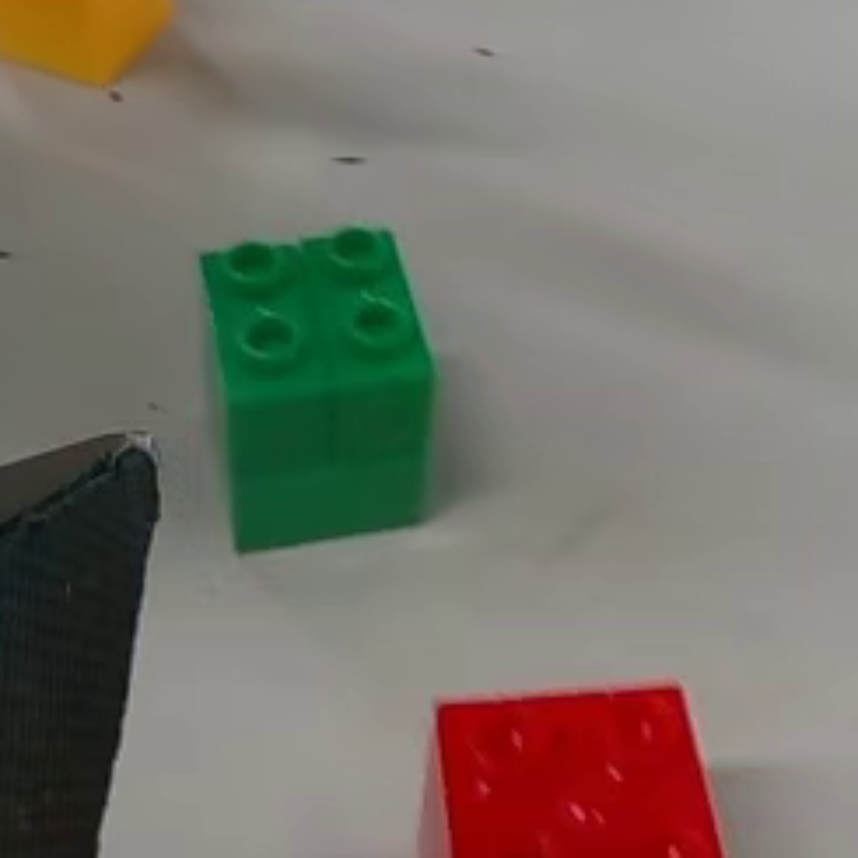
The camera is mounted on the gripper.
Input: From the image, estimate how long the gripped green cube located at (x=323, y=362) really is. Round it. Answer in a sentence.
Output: At its longest, the gripped green cube located at (x=323, y=362) measures roughly 4 cm.
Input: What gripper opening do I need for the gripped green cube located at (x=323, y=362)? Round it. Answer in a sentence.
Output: The gripped green cube located at (x=323, y=362) measures 3 cm across.
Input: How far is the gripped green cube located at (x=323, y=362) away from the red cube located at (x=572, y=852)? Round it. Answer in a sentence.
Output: A string stretched from the gripped green cube located at (x=323, y=362) to the red cube located at (x=572, y=852) would measure 8 cm.
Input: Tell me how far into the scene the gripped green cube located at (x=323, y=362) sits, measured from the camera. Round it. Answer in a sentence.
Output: The camera depth at the gripped green cube located at (x=323, y=362) is 20 cm.
